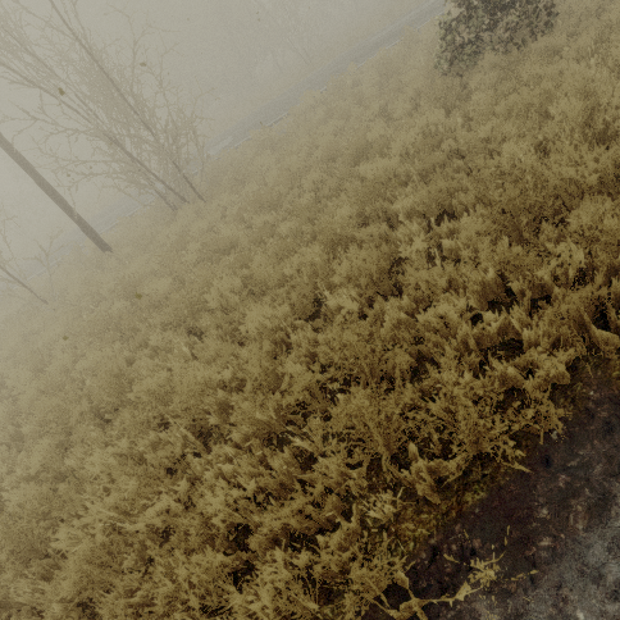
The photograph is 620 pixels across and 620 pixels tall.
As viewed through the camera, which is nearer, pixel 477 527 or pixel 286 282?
pixel 477 527

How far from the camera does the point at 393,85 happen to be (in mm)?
11215

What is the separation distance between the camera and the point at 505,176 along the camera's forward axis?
5.26 meters

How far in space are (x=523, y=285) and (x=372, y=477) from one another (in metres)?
2.37

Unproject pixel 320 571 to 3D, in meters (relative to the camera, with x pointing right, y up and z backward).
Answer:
(0.08, -1.85, -2.83)

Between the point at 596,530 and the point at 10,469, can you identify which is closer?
the point at 596,530

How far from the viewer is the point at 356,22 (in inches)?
1259

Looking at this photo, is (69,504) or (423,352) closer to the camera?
(423,352)

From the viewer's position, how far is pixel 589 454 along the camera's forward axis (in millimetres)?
2764

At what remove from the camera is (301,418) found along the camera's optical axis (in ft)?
14.1

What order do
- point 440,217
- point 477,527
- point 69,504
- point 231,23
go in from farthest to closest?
point 231,23, point 440,217, point 69,504, point 477,527

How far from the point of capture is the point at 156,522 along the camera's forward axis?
3691 mm

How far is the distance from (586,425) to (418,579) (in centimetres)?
165

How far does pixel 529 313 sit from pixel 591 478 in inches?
66.7

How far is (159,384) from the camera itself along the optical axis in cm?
583

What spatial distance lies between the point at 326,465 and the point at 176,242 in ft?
25.9

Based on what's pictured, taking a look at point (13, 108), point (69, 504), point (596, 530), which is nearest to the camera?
point (596, 530)

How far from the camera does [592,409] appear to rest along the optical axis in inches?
116

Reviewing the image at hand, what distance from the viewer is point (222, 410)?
502 cm

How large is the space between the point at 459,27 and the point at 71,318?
36.8 ft

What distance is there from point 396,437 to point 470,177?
355cm

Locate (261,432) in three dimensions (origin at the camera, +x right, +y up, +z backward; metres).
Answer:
(-0.50, -1.31, -4.37)
